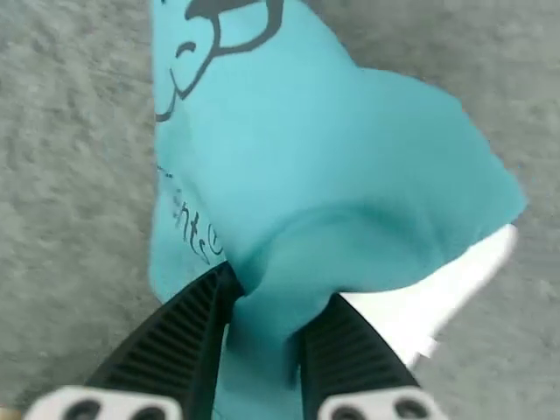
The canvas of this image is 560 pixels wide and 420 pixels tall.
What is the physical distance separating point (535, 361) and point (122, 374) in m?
0.399

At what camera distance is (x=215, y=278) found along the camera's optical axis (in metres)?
0.119

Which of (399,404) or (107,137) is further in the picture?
(107,137)

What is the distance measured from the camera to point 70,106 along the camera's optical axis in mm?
234

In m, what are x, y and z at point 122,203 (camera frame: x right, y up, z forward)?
(-0.106, 0.004, 0.251)

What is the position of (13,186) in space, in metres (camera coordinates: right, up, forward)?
(-0.164, 0.014, 0.235)

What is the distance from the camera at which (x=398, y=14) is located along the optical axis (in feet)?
0.877

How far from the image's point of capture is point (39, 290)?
0.818ft

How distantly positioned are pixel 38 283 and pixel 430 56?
0.986 ft

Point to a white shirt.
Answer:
[433, 302]

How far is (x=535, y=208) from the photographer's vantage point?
12.90 inches

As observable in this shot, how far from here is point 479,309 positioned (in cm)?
33.6

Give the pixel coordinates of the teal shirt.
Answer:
(324, 166)

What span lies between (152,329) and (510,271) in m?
0.328

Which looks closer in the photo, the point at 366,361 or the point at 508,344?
the point at 366,361

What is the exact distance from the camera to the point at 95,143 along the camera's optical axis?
0.790ft

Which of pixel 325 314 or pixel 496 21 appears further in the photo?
pixel 496 21

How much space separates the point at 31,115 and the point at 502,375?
41.8cm

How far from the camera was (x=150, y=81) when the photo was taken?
24.0 cm
